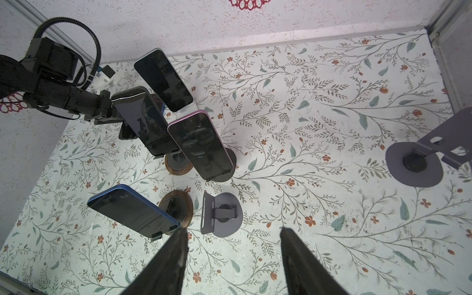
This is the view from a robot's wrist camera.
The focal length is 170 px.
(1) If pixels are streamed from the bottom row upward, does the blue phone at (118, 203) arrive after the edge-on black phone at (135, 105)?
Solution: No.
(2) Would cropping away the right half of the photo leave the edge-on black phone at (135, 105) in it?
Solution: Yes.
